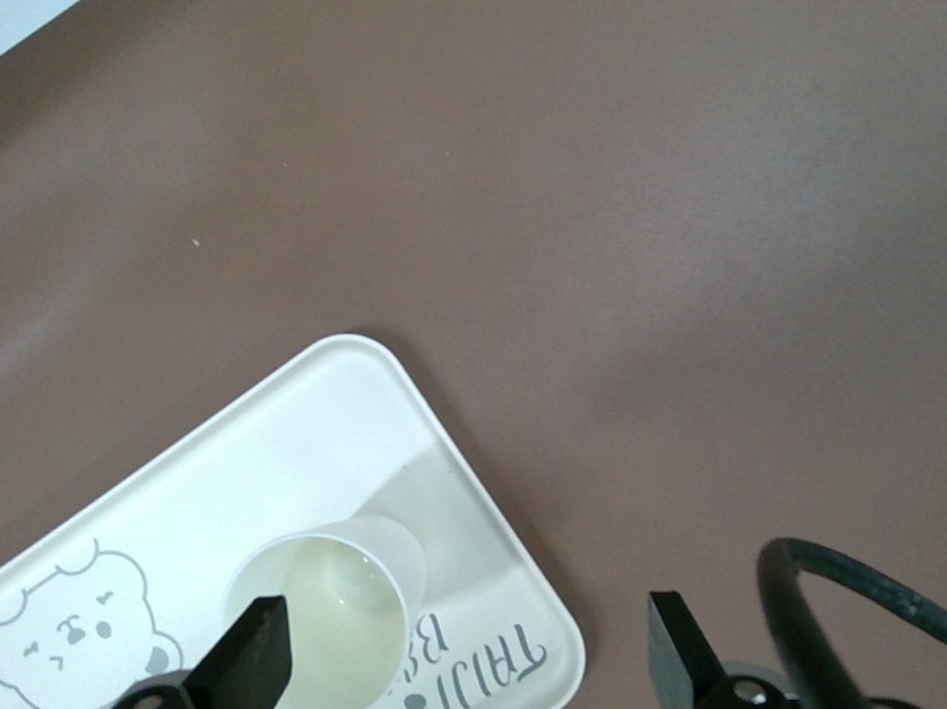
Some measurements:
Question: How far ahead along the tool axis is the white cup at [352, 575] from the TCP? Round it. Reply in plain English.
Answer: The fingertips would draw level with the white cup at [352, 575] after a forward move of 15 cm.

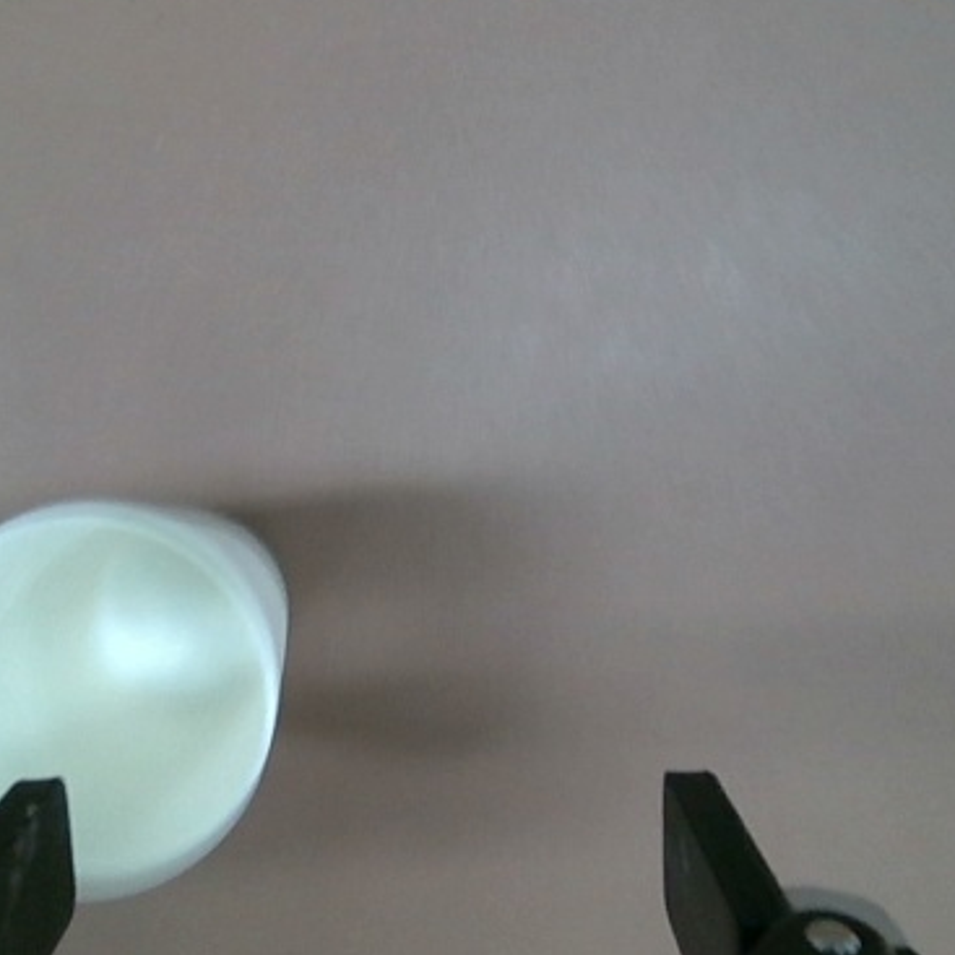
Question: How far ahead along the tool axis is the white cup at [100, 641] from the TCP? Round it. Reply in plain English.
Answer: The fingertips would draw level with the white cup at [100, 641] after a forward move of 10 cm.

